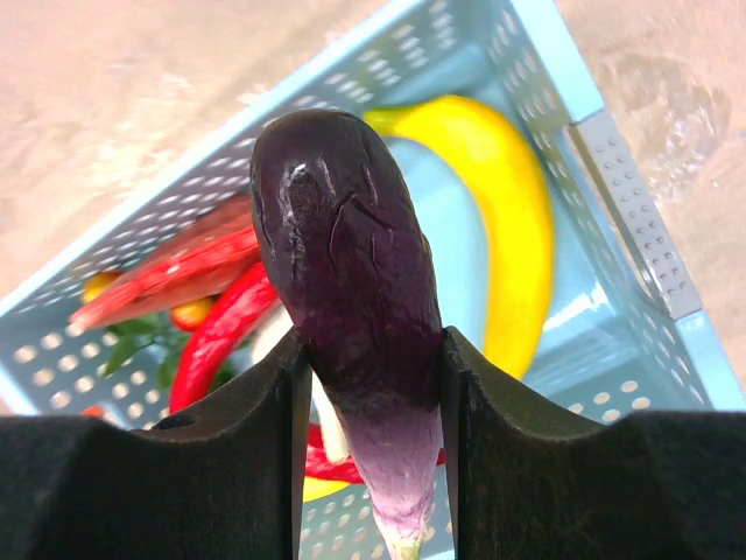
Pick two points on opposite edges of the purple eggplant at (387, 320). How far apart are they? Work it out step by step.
Actual span ≈ 3.8 cm
Edges: (308, 350), (438, 301)
Span in the image = √((438 − 308)² + (350 − 301)²) = 139 px
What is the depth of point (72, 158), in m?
0.277
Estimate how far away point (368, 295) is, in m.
0.113
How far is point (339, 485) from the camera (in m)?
0.260
